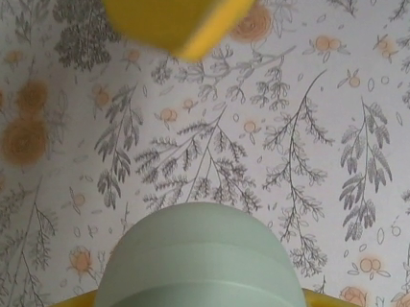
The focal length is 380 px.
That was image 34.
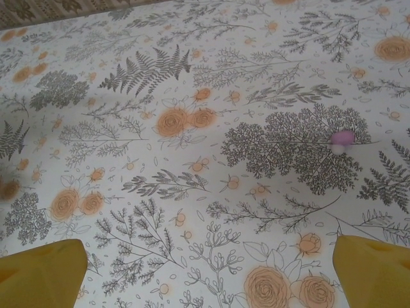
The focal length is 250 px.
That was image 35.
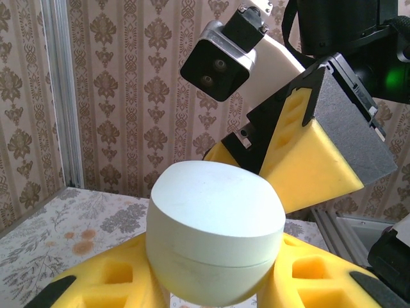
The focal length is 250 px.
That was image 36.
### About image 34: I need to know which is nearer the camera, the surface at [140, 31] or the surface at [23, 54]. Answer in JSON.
{"estimate": "surface at [140, 31]"}

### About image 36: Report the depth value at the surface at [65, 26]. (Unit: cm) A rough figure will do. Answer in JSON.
{"estimate_cm": 62}

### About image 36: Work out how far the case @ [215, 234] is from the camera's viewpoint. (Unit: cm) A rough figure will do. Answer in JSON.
{"estimate_cm": 6}

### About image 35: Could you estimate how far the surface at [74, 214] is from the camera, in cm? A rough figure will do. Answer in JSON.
{"estimate_cm": 31}

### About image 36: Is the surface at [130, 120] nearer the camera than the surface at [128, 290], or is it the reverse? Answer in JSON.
{"estimate": "surface at [128, 290]"}

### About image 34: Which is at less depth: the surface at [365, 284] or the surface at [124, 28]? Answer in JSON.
{"estimate": "surface at [124, 28]"}

